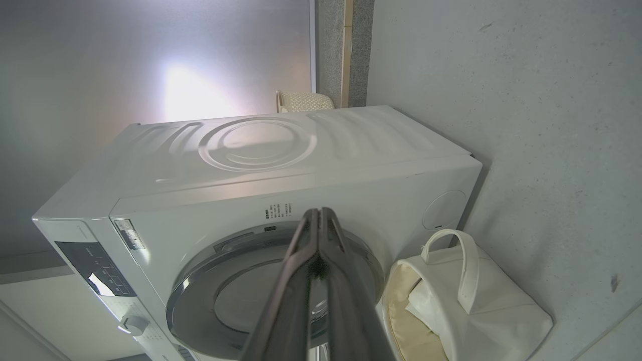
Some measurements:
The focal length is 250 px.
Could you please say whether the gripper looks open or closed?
It looks closed.
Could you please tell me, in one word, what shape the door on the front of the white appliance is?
Round
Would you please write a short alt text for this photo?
A gripper reaches toward a white front-loading washing machine, with a white handled bag on the floor beside it.
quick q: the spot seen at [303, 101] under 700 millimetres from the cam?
No
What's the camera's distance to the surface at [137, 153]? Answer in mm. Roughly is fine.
522 millimetres
